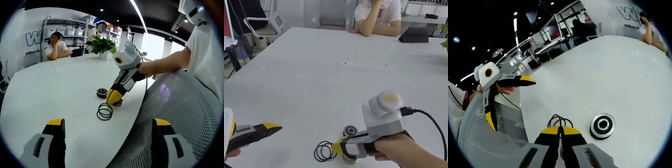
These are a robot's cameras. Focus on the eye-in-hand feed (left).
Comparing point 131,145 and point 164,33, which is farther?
point 164,33

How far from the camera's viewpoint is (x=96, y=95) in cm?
28.3

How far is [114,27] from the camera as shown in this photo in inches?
161.13

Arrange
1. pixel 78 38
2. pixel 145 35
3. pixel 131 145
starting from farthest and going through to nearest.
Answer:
pixel 145 35
pixel 78 38
pixel 131 145

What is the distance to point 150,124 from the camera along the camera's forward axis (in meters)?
0.174

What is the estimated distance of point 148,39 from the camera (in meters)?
4.583

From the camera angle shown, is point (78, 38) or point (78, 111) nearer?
point (78, 111)

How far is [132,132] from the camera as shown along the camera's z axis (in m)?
0.174

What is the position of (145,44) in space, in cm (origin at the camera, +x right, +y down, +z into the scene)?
(251.2, -298.8, 484.5)

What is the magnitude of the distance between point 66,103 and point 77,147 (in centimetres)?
15.2

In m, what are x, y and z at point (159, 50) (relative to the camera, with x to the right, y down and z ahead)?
(3.491, -2.524, 4.454)

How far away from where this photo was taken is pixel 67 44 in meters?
2.279

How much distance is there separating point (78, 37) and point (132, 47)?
2812mm

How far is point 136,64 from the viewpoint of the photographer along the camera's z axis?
0.220m

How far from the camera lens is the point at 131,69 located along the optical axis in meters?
0.222

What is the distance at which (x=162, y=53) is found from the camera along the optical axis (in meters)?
4.385

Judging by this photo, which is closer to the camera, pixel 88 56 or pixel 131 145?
pixel 131 145

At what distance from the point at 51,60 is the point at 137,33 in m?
6.168

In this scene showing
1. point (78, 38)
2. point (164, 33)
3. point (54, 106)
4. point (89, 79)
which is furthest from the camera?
point (164, 33)

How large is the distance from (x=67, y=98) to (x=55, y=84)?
145mm

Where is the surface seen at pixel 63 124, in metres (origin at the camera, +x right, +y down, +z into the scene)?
(-0.069, 0.057, 0.080)

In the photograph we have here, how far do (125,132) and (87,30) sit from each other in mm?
2899

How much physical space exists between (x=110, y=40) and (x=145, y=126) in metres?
0.987
